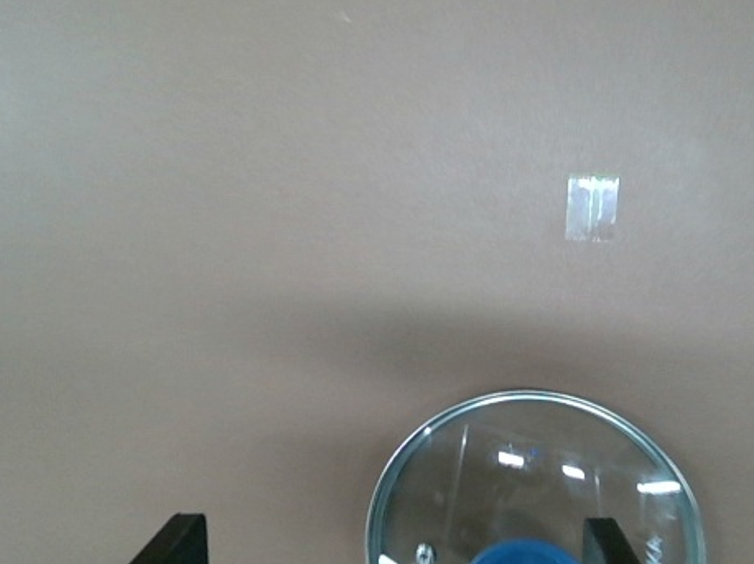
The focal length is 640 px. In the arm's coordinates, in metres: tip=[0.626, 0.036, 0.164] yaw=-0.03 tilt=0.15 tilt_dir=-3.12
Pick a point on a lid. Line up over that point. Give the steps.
Lid: pixel (486, 495)
Going straight down, the gripper lands at: (467, 378)
Error right in the picture ≈ 0.010 m
Error up in the picture ≈ -0.061 m
Picture right, in the arm's axes = (cos(yaw), sin(yaw)) = (cos(-0.03), sin(-0.03)) = (1.000, -0.030)
Picture up, in the arm's axes = (-sin(yaw), cos(yaw)) = (0.030, 1.000)
Move = error right × picture right + error up × picture up = 0.010 × (1.000, -0.030) + (-0.061) × (0.030, 1.000) = (0.008, -0.061) m
Target = tip + move = (0.626, 0.036) + (0.008, -0.061) = (0.634, -0.025) m
Length of the move = √(0.008² + (-0.061)²) = 0.062 m
Already lined up (within 0.02 m)? 0.062 ≥ 0.02, so no
